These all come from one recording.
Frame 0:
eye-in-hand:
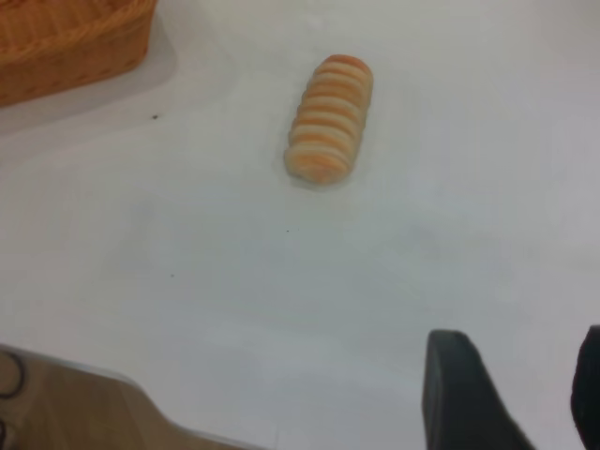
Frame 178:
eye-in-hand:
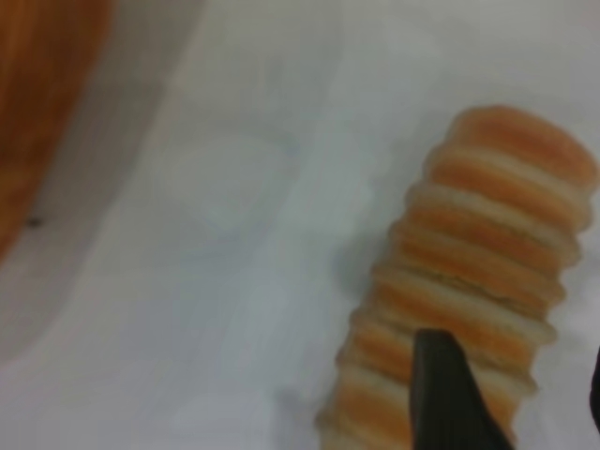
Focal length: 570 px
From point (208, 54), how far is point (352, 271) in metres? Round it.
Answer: about 0.11 m
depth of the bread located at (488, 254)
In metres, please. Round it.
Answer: about 0.19 m
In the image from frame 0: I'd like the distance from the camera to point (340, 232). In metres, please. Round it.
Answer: about 0.49 m
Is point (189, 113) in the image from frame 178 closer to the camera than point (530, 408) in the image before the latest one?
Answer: yes
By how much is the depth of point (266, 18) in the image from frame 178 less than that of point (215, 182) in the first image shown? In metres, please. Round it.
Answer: 0.26 m
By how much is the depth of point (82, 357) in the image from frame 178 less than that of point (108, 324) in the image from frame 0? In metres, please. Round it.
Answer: 0.21 m
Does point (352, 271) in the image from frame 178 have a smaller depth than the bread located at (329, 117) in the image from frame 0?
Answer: yes
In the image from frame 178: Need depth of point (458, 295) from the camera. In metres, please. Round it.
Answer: about 0.18 m
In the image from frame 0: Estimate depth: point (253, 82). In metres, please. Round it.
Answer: about 0.58 m
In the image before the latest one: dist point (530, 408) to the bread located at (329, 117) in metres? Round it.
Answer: about 0.28 m
